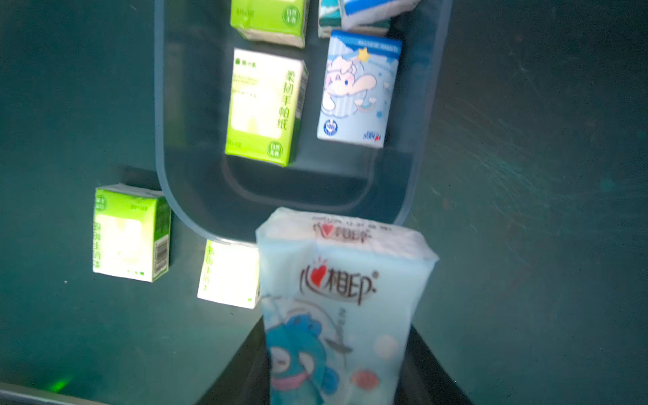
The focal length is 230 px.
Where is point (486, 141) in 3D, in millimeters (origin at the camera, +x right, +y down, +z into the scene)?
(145, -41, 202)

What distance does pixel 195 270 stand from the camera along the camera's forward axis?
8.84 inches

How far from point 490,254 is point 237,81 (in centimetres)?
26.5

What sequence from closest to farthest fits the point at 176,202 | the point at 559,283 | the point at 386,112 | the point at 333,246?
1. the point at 333,246
2. the point at 176,202
3. the point at 386,112
4. the point at 559,283

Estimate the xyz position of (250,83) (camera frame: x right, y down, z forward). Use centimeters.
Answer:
(-5.5, -7.5, 17.0)

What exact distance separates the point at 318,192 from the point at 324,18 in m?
0.12

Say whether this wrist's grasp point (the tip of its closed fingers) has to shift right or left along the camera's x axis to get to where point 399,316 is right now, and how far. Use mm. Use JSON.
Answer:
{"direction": "right", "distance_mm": 22}

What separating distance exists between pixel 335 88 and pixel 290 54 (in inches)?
2.16

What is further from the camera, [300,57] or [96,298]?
[96,298]

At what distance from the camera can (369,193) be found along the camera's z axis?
19.6cm

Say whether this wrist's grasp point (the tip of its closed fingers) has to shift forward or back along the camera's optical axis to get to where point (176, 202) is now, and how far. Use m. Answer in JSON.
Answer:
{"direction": "forward", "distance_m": 0.051}

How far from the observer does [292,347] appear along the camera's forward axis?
0.229 ft

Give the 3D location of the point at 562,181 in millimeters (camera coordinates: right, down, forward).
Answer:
(216, -8, 206)

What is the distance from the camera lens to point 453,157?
0.20 m

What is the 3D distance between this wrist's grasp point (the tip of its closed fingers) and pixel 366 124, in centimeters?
13.0

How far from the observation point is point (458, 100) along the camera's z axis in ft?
0.65

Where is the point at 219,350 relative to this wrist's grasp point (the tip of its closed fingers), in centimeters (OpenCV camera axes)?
(-11.1, 10.5, 14.3)

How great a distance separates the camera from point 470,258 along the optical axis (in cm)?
21.8

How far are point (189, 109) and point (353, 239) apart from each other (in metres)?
0.15

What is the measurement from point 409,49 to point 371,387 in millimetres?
182

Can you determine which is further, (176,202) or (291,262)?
(176,202)

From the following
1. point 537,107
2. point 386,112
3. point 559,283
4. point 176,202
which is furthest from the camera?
point 559,283

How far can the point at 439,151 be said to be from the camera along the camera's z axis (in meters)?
0.20

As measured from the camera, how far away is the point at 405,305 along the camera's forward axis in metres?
0.07

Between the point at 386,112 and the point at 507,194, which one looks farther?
the point at 507,194

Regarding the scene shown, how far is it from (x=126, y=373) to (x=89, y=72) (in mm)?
283

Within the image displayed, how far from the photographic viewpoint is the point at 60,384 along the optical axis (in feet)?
0.81
